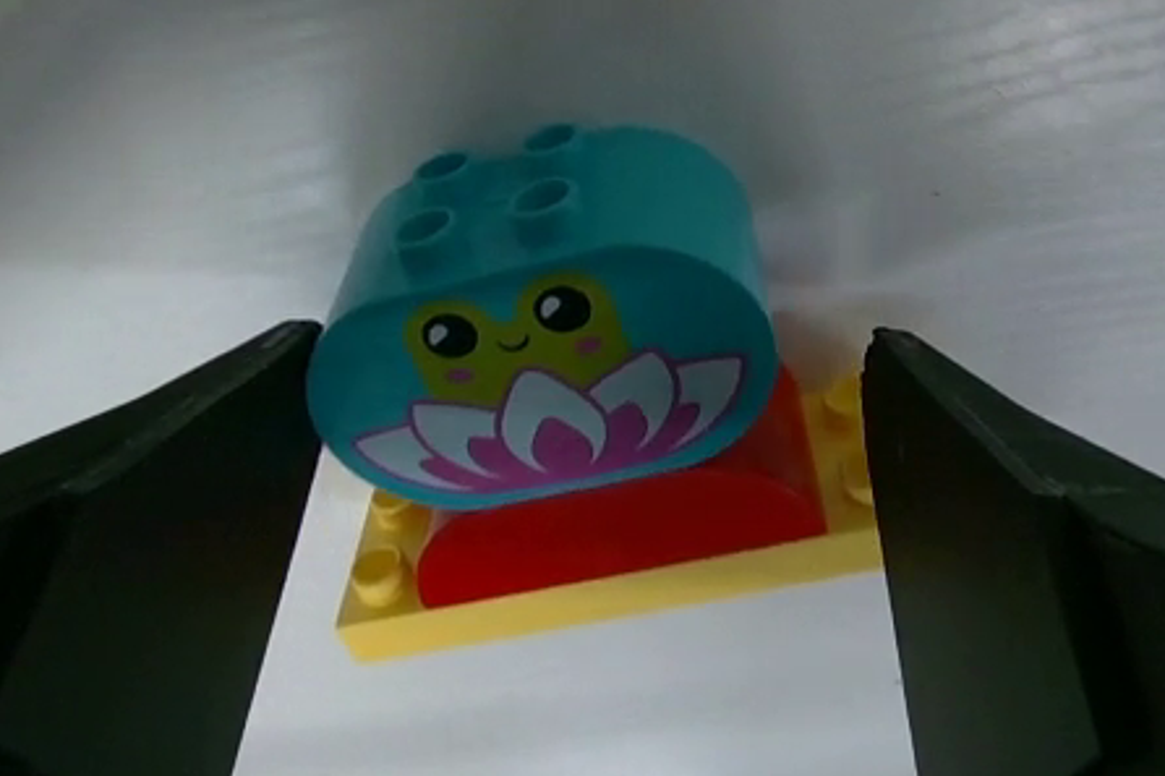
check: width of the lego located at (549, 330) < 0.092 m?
yes
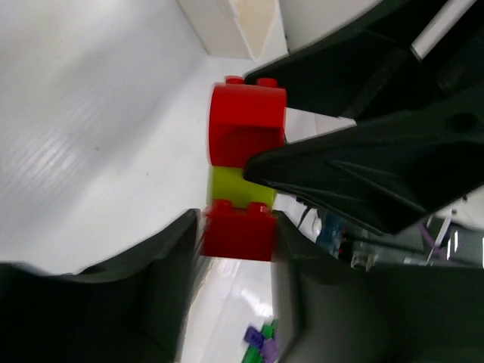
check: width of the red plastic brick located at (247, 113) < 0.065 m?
yes
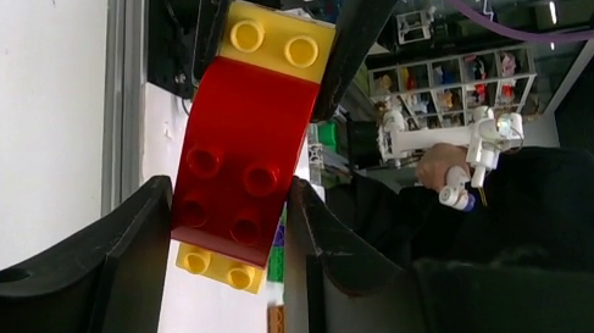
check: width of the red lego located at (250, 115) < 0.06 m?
yes
